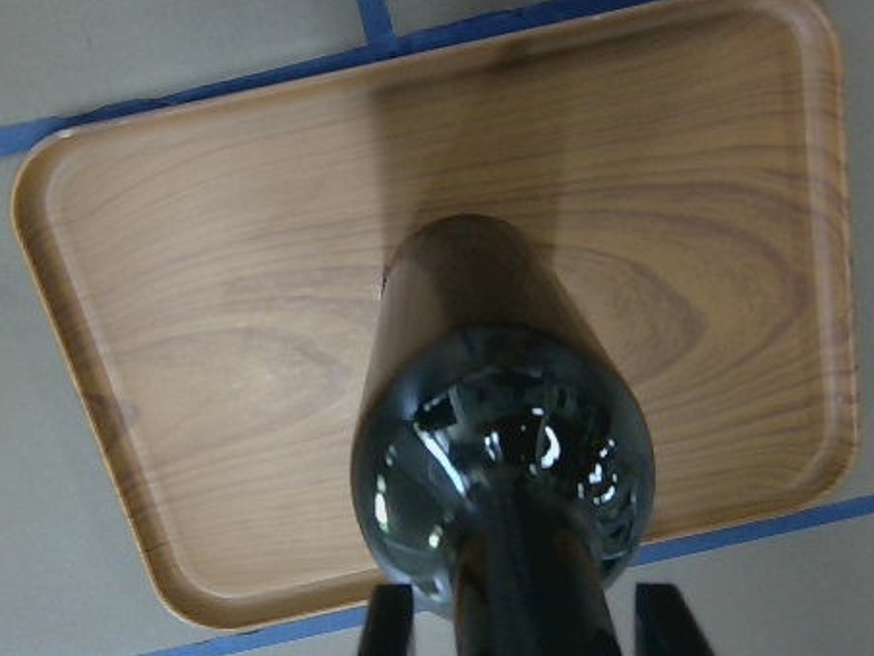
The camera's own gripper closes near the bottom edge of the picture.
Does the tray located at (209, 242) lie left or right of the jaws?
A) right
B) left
B)
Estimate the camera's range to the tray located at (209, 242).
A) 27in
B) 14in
B)
